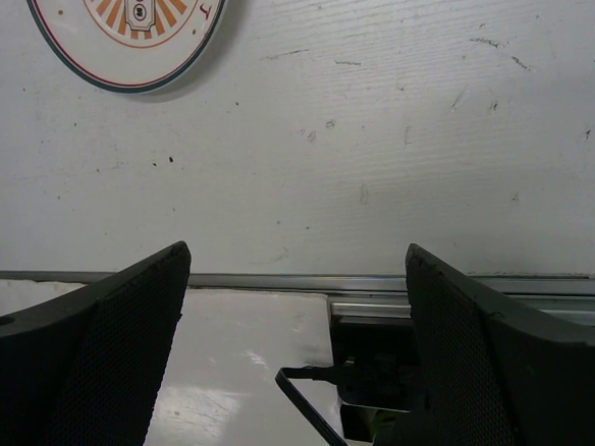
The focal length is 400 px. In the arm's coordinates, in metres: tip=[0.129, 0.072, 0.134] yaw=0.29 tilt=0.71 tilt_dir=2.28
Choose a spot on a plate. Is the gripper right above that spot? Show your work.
Plate: pixel (127, 22)
Going straight down, the gripper lands at: (367, 189)
Offset right in the image ≈ -0.179 m
Offset up in the image ≈ 0.112 m
Image right, in the arm's axes = (cos(yaw), sin(yaw)) = (cos(0.29), sin(0.29)) = (0.958, 0.286)
Image up, in the arm's axes = (-sin(yaw), cos(yaw)) = (-0.286, 0.958)
Move = offset right · image right + offset up · image up = -0.179 · (0.958, 0.286) + 0.112 · (-0.286, 0.958) = (-0.204, 0.056) m
New position = tip + move = (0.129, 0.072) + (-0.204, 0.056) = (-0.075, 0.128) m
Length of the move = √((-0.204)² + 0.056²) = 0.212 m
Lined up (within 0.02 m)? 0.212 ≥ 0.02, so no
